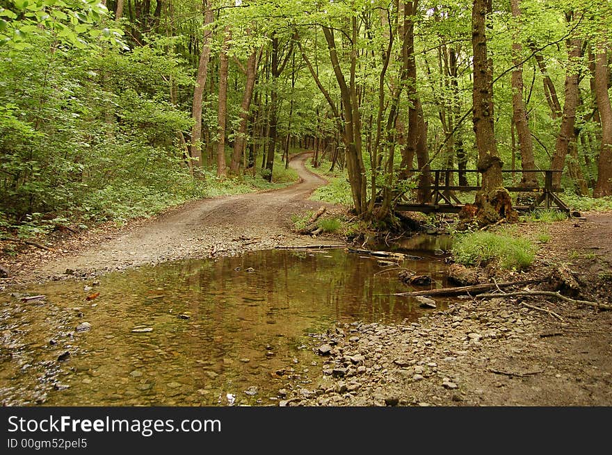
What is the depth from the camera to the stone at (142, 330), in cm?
468.8
